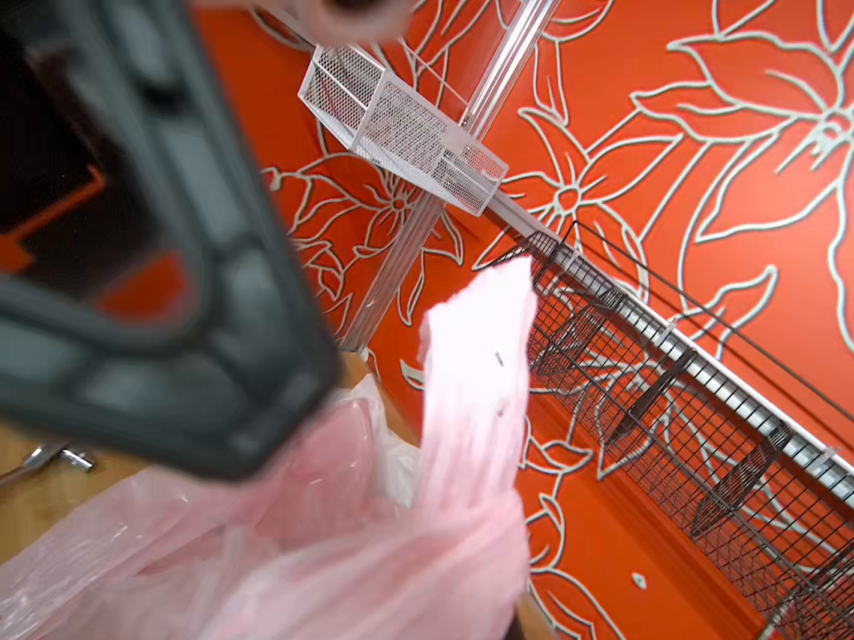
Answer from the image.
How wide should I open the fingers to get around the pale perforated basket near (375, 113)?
Close to 8.7 cm.

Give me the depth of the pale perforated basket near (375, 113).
Close to 42.4 cm.

